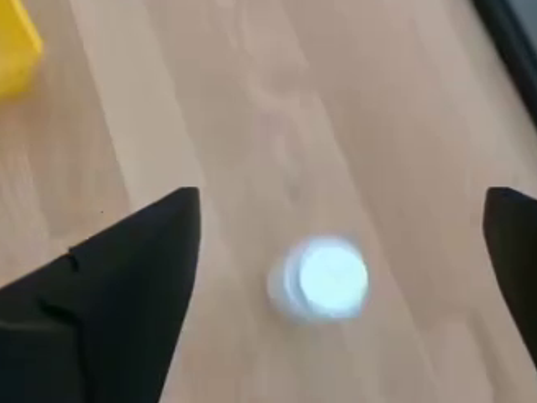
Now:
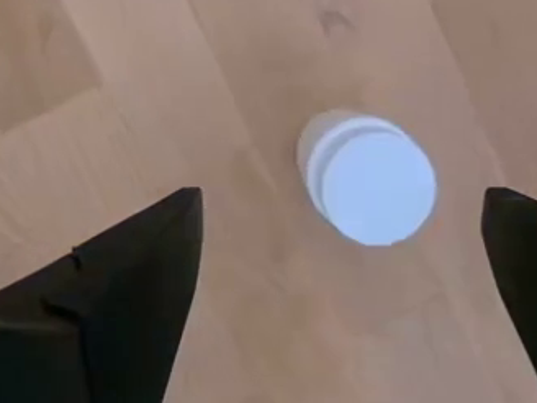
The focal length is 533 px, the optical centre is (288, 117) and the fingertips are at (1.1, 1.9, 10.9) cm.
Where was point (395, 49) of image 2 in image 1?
[335, 216]
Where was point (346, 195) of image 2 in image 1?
[319, 276]
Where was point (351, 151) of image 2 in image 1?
[317, 256]
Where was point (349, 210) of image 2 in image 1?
[318, 288]
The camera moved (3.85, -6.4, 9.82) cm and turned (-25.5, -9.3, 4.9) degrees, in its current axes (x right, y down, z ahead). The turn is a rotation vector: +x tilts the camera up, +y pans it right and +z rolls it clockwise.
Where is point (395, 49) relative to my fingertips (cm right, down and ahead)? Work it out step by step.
Same point in image 1: (335, 216)
Lens distortion: small
With the camera's turn undone = (335, 216) rotated by (25.5, 9.3, -4.9) degrees = (426, -35)
Shift in y = -35 − 49 = -84 px
Pixels from centre = -35 − 117 = -152 px
Depth = (focal length × move down − pixels from centre × move ahead) ÷ shift = (533 × (-6.4) − (-152) × 9.82) ÷ (-84) = (-3411.2 − (-1492.64)) ÷ (-84) = -1918.56 ÷ (-84) = 22.8 cm
Right of the camera = (x − centre x) × depth ÷ focal length = (395 − 288) × 22.8 ÷ 533 = 4.6 cm
Down from the camera = (y − centre y) × depth ÷ focal length = (49 − 117) × 22.8 ÷ 533 = -2.9 cm
From the fingertips = (right, down, depth) − fingertips = (4.6, -2.9, 22.8) − (1.1, 1.9, 10.9) = (3.5, -4.8, 11.9) cm
Would closing now pinch that exact spot? no
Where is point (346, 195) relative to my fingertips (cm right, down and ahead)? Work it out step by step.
Same point in image 1: (319, 276)
Lens distortion: small
With the camera's turn undone = (319, 276) rotated by (25.5, 9.3, -4.9) degrees = (410, 27)
Shift in y = 27 − 195 = -168 px
Pixels from centre = 27 − 117 = -90 px
Depth = (focal length × move down − pixels from centre × move ahead) ÷ shift = (533 × (-6.4) − (-90) × 9.82) ÷ (-168) = (-3411.2 − (-883.8)) ÷ (-168) = -2527.4 ÷ (-168) = 15.0 cm
Right of the camera = (x − centre x) × depth ÷ focal length = (346 − 288) × 15.0 ÷ 533 = 1.6 cm
Down from the camera = (y − centre y) × depth ÷ focal length = (195 − 117) × 15.0 ÷ 533 = 2.2 cm
From the fingertips = (right, down, depth) − fingertips = (1.6, 2.2, 15.0) − (1.1, 1.9, 10.9) = (0.5, 0.3, 4.1) cm
Would closing now pinch that exact spot? no
